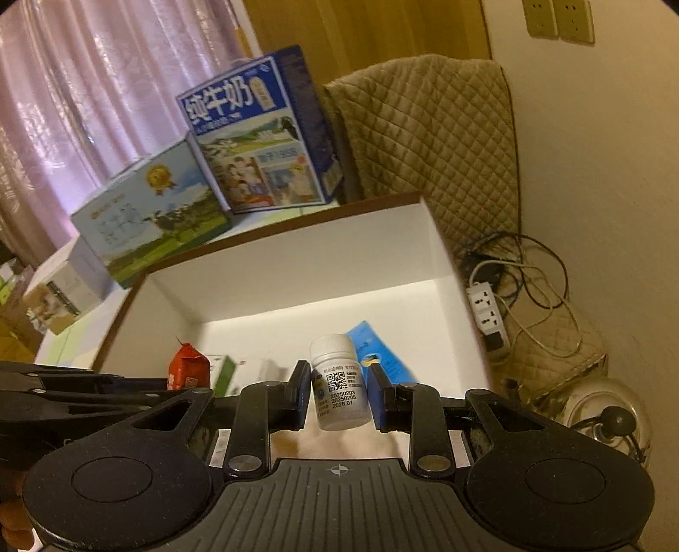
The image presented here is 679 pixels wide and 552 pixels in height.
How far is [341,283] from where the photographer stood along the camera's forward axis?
369mm

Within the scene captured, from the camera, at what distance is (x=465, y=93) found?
0.577 metres

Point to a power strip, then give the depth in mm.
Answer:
[486,314], 601 mm

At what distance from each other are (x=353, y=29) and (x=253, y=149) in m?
0.321

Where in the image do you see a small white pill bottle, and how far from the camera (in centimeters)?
[340, 383], 12.7 centimeters

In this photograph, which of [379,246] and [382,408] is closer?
[382,408]

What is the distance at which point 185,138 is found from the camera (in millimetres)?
480

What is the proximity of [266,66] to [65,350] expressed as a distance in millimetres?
676

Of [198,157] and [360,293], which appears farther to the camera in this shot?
[198,157]

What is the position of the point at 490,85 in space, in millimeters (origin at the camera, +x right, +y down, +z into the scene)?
(334, -428, 570)

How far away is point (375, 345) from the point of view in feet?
1.034

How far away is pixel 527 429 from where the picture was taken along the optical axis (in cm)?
6.5

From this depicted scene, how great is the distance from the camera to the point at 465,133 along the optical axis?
0.627 meters

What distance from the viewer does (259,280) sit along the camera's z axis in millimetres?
366

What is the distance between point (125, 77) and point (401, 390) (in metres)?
1.628

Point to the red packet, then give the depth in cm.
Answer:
(189, 370), 17.7 cm

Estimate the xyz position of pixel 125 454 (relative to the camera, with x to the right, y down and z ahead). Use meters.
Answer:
(-0.045, 0.037, 0.049)

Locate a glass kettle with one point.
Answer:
[607, 422]

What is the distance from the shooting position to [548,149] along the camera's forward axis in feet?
1.848

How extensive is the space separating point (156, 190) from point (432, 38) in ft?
2.094

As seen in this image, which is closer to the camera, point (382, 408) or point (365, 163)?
point (382, 408)
